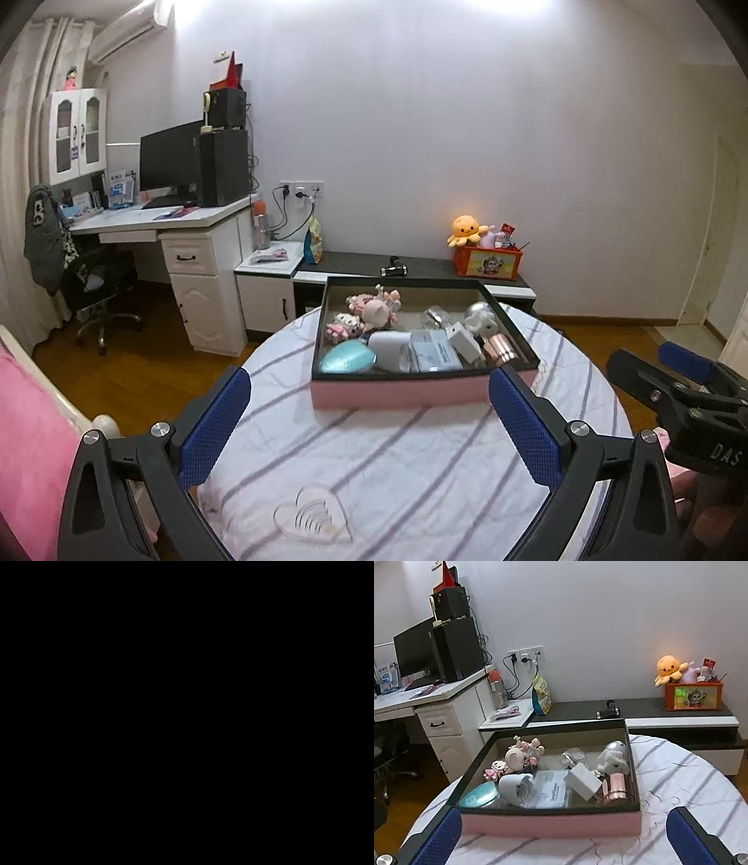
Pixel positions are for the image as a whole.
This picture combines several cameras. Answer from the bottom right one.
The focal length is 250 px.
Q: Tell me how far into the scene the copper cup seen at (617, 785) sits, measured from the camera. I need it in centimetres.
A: Approximately 31.8 centimetres
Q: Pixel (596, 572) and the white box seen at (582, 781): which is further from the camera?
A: Pixel (596, 572)
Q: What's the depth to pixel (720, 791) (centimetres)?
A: Approximately 31.1 centimetres
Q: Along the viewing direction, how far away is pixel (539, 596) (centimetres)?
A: Approximately 139.8 centimetres
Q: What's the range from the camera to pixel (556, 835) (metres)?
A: Approximately 0.300 metres
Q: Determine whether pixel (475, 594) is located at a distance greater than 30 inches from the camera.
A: Yes
